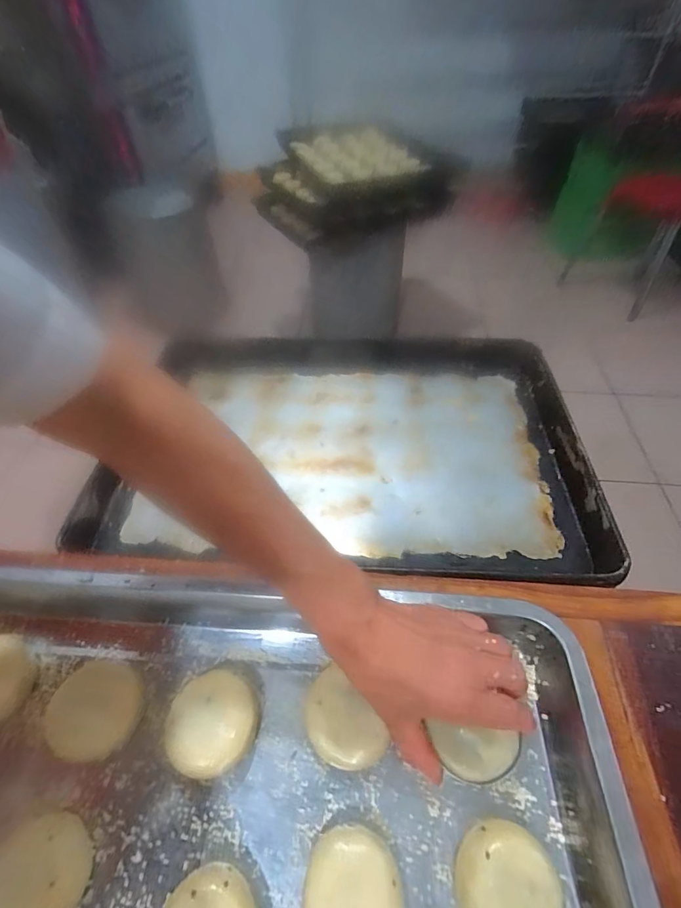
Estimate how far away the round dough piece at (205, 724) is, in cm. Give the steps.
Edge pixels: (212, 669), (212, 779)
Physical size ≈ 7.6 cm
Apparent size = 779 − 669 = 110 px
Focal length ≈ 410 px
Distance = focal length × physical size ÷ apparent size = 410 × 7.6 ÷ 110 = 28.3 cm
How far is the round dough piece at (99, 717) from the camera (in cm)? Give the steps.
Edge pixels: (93, 660), (93, 762)
Physical size ≈ 7.2 cm
Apparent size = 762 − 660 = 102 px
Distance = focal length × physical size ÷ apparent size = 410 × 7.2 ÷ 102 = 28.9 cm
